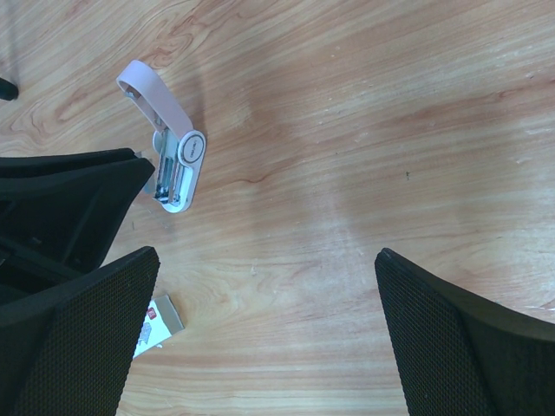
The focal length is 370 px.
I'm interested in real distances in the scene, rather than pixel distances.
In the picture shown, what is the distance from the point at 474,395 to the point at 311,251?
0.17 m

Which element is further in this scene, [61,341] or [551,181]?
[551,181]

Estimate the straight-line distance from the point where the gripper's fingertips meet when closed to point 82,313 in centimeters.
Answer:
7.1

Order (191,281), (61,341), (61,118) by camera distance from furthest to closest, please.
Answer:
1. (61,118)
2. (191,281)
3. (61,341)

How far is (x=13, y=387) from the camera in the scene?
71mm

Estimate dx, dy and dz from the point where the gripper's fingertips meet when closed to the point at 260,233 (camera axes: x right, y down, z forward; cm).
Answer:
(-0.7, -0.1, 10.7)

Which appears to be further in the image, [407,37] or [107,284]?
[407,37]

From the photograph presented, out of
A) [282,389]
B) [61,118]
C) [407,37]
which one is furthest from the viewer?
[61,118]

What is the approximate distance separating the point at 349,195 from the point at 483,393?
15.9 centimetres

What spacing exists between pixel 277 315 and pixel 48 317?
18.8 cm

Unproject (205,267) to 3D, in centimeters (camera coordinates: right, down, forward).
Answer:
(-5.4, 4.5, 28.2)

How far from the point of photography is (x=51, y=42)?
34.8 centimetres

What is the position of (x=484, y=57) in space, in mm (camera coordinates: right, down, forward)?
(104, -76, 185)

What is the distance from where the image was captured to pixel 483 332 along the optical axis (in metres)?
0.07

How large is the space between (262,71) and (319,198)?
0.09m

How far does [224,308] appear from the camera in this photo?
0.28m

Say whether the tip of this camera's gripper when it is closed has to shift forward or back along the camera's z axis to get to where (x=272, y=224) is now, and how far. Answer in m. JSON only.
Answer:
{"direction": "forward", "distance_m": 0.102}

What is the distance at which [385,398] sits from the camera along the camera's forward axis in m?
0.22

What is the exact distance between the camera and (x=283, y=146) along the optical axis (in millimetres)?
242

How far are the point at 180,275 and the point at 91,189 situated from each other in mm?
113

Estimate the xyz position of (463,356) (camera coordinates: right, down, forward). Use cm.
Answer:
(4.0, 3.2, 7.9)

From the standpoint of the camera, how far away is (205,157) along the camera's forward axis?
0.27m

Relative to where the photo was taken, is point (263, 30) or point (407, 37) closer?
point (407, 37)

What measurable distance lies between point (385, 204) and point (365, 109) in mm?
56

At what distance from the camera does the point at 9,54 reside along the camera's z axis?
15.00 inches

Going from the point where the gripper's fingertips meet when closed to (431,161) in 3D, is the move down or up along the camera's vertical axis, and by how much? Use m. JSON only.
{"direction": "up", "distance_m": 0.044}

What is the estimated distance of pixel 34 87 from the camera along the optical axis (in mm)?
366
